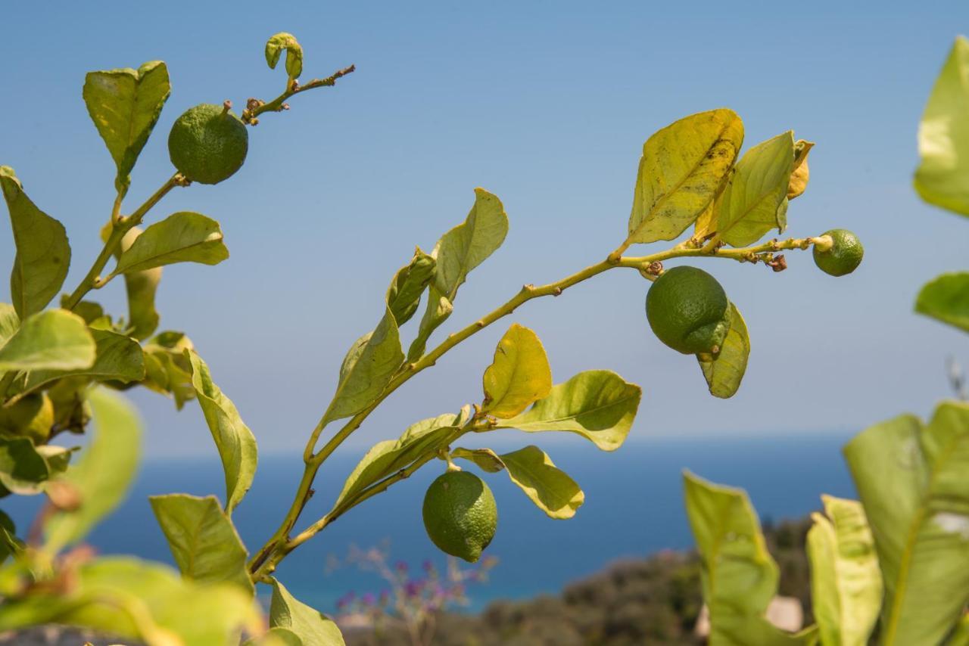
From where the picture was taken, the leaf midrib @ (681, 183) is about 77 cm away.
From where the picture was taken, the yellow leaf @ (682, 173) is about 76 cm away.
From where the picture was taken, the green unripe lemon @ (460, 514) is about 76 cm away.
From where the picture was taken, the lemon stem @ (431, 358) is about 76 cm away.
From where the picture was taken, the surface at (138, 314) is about 108 cm away.
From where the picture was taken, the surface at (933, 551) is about 50 cm away.
